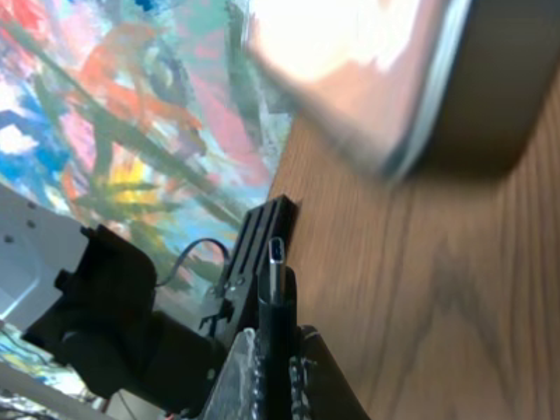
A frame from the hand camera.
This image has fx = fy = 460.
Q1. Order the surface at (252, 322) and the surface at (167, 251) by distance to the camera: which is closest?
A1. The surface at (252, 322)

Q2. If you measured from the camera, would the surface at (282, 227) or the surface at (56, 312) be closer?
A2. The surface at (56, 312)

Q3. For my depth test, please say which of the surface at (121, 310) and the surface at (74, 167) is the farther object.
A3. The surface at (74, 167)

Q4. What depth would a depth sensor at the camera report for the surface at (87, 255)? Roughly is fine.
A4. 30 centimetres

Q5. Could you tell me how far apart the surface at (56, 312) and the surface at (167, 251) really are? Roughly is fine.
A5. 114 centimetres

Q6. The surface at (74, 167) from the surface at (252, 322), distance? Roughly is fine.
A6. 98 centimetres

